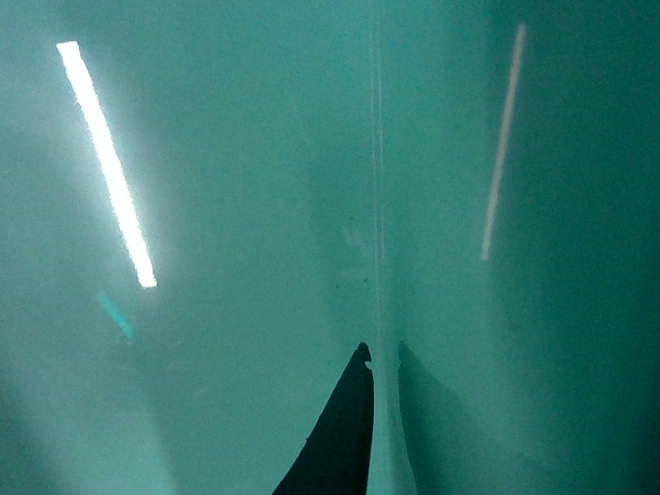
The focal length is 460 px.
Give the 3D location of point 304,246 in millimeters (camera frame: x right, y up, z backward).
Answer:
(-6, 0, -109)

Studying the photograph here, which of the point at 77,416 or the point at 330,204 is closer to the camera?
the point at 330,204

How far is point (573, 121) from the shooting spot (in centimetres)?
7.8

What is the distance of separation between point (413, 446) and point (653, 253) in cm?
6.0

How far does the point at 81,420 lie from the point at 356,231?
11.1 cm

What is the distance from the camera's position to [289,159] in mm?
103

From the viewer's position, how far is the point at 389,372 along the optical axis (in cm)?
10.5

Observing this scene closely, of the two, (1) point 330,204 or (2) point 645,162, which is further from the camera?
(1) point 330,204

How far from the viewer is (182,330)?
12.2 centimetres

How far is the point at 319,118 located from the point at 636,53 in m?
0.057

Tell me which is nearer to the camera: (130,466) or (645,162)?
(645,162)

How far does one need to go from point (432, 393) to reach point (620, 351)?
37 mm

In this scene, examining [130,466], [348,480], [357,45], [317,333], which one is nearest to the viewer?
[348,480]

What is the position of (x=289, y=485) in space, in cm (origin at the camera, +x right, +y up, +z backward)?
(-0.6, -3.5, -6.5)

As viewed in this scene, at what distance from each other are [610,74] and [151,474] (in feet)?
0.527

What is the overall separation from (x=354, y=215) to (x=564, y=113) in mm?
46

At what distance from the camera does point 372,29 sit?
0.090 meters

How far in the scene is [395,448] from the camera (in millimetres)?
103

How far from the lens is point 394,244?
102 mm

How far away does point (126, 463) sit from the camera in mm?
144

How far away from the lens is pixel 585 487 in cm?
9.0

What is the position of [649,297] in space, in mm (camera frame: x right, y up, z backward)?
(58, -9, -82)

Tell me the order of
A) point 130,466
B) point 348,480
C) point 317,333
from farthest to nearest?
point 130,466
point 317,333
point 348,480
